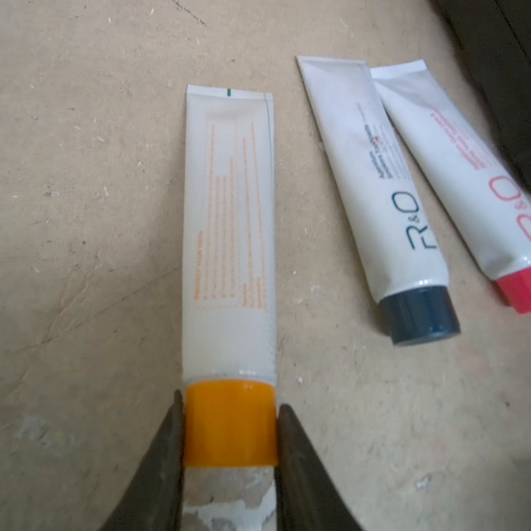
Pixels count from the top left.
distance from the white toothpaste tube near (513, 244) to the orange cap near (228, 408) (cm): 16
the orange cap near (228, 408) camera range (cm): 8
